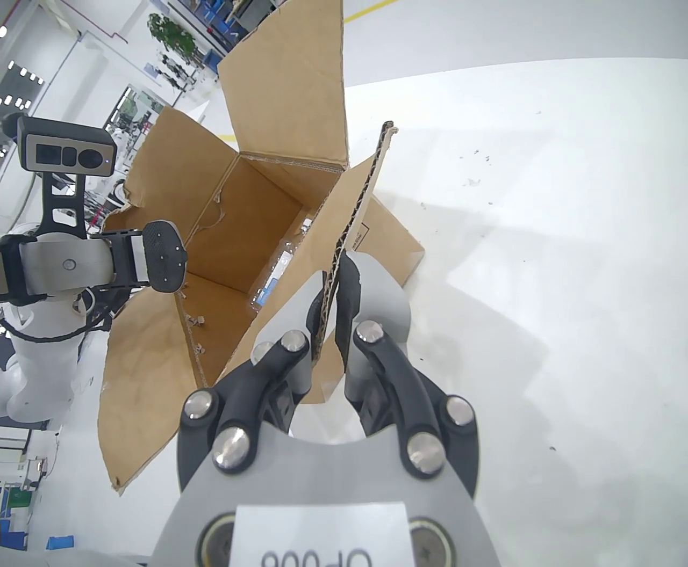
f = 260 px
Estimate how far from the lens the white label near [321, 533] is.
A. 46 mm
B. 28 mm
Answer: A
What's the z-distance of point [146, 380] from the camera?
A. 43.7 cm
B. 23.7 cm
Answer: B
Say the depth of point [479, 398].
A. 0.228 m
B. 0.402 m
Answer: A
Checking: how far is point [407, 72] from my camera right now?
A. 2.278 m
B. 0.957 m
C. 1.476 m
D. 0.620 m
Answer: C
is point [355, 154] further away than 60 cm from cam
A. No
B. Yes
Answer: A
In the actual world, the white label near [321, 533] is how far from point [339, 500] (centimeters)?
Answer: 0.6 cm
